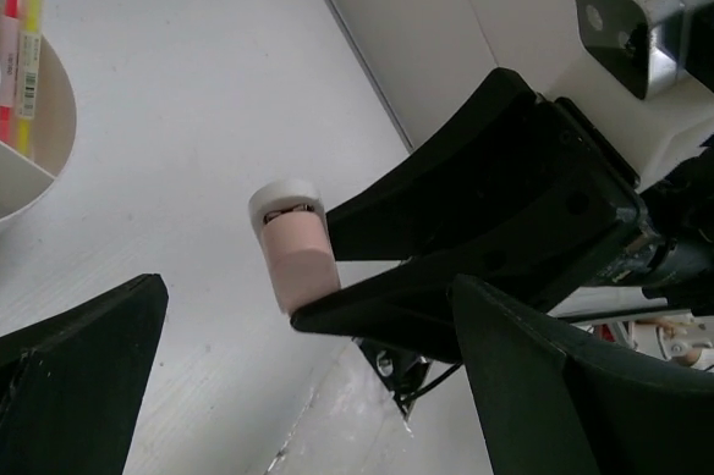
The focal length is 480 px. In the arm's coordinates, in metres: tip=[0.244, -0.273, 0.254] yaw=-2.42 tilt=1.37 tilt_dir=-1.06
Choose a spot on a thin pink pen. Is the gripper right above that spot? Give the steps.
Thin pink pen: pixel (9, 23)
Spot straight below the gripper: (52, 361)
Offset right in the image ≈ -0.084 m
Offset up in the image ≈ 0.159 m
Image right, in the arm's axes = (cos(yaw), sin(yaw)) = (cos(-2.42), sin(-2.42)) = (-0.751, -0.661)
Image up, in the arm's axes = (-sin(yaw), cos(yaw)) = (0.661, -0.751)
Move = offset right * image right + offset up * image up = -0.084 * (-0.751, -0.661) + 0.159 * (0.661, -0.751) = (0.168, -0.064) m
Target = tip + move = (0.244, -0.273) + (0.168, -0.064) = (0.412, -0.337) m
Distance to move = sqrt(0.168^2 + (-0.064)^2) = 0.180 m
Lined up (within 0.02 m)? 0.180 >= 0.02, so no
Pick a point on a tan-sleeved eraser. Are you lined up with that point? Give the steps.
Tan-sleeved eraser: pixel (294, 239)
Spot straight below the gripper: (52, 361)
Offset right in the image ≈ 0.005 m
Offset up in the image ≈ 0.019 m
Image right, in the arm's axes = (cos(yaw), sin(yaw)) = (cos(-2.42), sin(-2.42)) = (-0.751, -0.661)
Image up, in the arm's axes = (-sin(yaw), cos(yaw)) = (0.661, -0.751)
Move = offset right * image right + offset up * image up = 0.005 * (-0.751, -0.661) + 0.019 * (0.661, -0.751) = (0.009, -0.018) m
Target = tip + move = (0.244, -0.273) + (0.009, -0.018) = (0.253, -0.291) m
Distance to move = sqrt(0.009^2 + (-0.018)^2) = 0.02012 m
Lined up (within 0.02 m)? 0.02012 >= 0.02, so no
